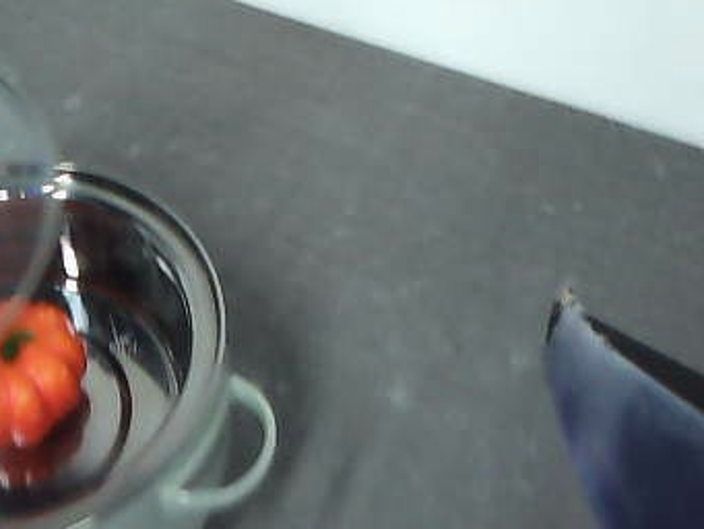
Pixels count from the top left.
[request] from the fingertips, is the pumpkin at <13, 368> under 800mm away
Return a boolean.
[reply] True
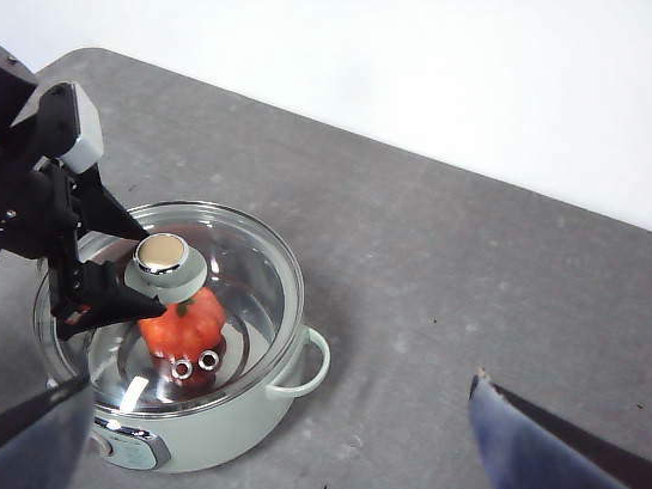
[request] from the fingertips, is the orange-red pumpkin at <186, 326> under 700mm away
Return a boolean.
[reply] True
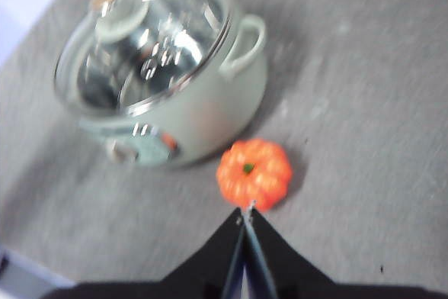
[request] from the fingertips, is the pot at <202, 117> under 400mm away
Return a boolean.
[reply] True
